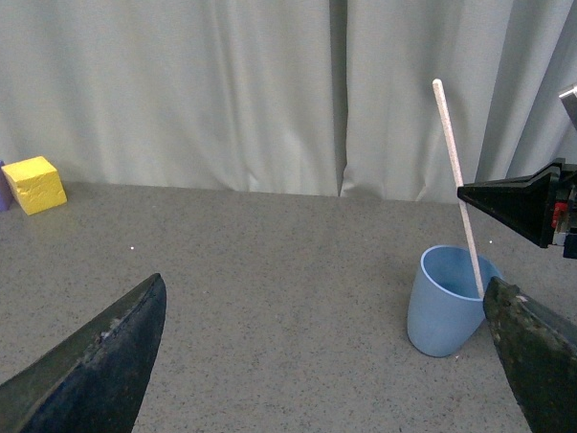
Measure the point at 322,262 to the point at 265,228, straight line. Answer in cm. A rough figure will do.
12

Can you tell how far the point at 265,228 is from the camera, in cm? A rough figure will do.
60

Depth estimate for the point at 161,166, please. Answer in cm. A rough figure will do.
66

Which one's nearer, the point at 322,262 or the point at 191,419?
point at 191,419

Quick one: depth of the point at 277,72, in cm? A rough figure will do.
56

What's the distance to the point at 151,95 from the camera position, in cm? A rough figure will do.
58

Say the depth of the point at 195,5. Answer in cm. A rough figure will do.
51

